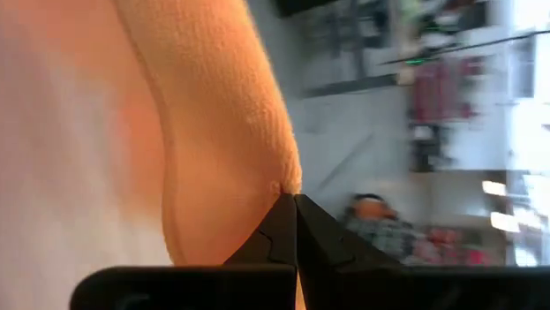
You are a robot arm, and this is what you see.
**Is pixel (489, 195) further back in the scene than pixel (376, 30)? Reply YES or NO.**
YES

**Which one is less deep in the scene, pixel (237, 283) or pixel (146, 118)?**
pixel (237, 283)

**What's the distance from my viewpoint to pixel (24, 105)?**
roughly 25 cm

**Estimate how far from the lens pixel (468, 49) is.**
roughly 327 cm

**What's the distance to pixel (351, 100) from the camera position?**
roughly 371 cm

